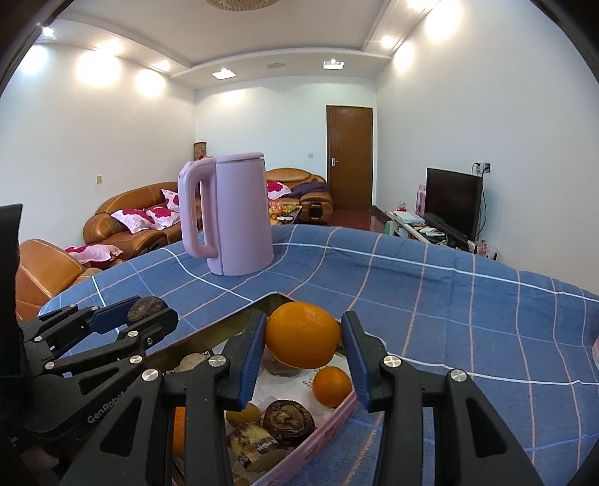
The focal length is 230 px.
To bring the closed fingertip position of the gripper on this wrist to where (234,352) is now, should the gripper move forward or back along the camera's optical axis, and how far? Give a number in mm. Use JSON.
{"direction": "back", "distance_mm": 47}

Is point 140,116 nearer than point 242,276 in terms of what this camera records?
No

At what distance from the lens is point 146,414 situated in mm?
43

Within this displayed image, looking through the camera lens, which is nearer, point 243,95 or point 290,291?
point 290,291

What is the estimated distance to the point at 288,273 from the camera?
1.333ft

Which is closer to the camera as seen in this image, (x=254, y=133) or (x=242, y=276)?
(x=242, y=276)

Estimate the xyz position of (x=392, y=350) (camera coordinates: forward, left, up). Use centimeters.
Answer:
(22.8, -10.1, -10.4)

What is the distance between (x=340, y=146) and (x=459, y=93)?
2820 mm

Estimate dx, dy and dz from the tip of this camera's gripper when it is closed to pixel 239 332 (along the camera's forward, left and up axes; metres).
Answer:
(0.117, 0.073, -0.049)

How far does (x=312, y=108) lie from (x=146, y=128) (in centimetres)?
288.5

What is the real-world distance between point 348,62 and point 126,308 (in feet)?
14.01

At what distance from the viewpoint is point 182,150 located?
3.47 m

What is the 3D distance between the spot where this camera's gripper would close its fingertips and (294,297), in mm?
204

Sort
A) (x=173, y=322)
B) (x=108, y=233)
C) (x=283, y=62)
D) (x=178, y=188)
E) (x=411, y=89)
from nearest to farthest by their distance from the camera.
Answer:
(x=173, y=322)
(x=178, y=188)
(x=108, y=233)
(x=411, y=89)
(x=283, y=62)

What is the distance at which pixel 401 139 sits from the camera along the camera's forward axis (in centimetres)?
263.6

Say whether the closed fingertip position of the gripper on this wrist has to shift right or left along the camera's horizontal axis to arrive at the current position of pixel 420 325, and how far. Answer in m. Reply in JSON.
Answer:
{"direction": "right", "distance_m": 0.153}

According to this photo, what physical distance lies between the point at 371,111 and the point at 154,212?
3964mm

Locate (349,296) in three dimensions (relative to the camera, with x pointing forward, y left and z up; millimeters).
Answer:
(336, -71, -59)

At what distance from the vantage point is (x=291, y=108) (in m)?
3.60

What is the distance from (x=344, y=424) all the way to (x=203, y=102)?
16.772 feet

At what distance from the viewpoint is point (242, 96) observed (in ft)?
11.52

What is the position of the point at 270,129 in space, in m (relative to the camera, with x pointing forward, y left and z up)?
(3.762, 0.583, 2.361)

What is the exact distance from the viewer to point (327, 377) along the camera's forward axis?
0.567ft

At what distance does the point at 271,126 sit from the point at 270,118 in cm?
17.4

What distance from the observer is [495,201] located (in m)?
1.09

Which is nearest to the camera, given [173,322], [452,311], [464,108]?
[173,322]

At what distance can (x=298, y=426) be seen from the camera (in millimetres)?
135
